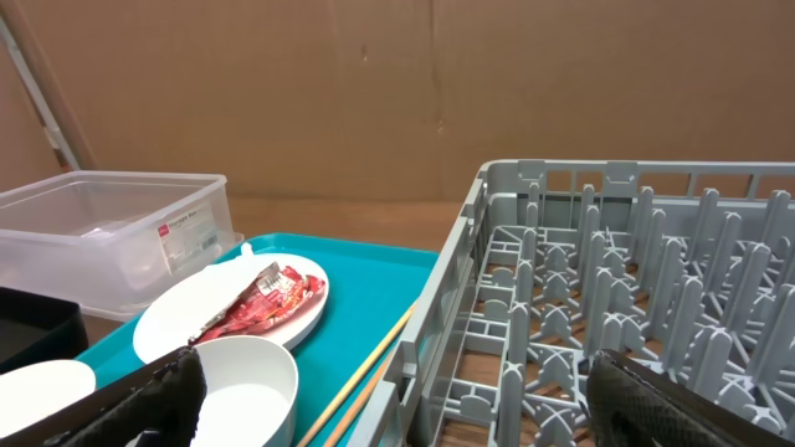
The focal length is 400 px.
The move that takes the tool tip to the bowl seen at (x=246, y=415), in its own frame, is 0.110 meters left, 0.183 meters down and 0.138 meters forward.
The lateral move that lines the hand up with the chopstick seen at (x=329, y=414) is 0.048 meters left.
The fingertips would draw even with the chopstick seen at (x=329, y=414) after a forward move of 0.137 meters.
